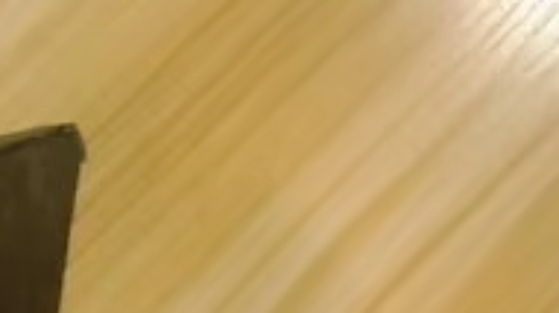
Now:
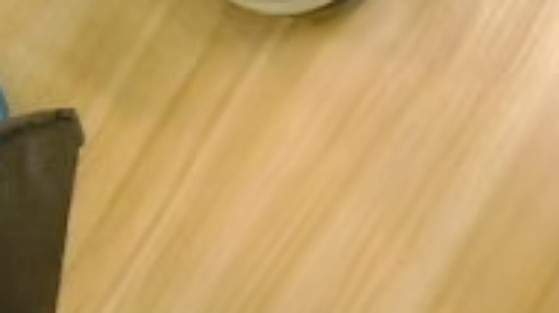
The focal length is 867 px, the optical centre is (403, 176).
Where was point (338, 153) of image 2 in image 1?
out of view
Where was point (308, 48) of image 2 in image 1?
out of view
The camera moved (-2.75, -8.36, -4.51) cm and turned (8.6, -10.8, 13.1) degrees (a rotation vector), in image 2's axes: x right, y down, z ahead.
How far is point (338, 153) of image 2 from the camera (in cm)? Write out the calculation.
Same point in image 1: out of view, so can't triangulate
Depth: about 29.8 cm
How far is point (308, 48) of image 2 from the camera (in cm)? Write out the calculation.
Same point in image 1: out of view, so can't triangulate
Depth: about 30.2 cm
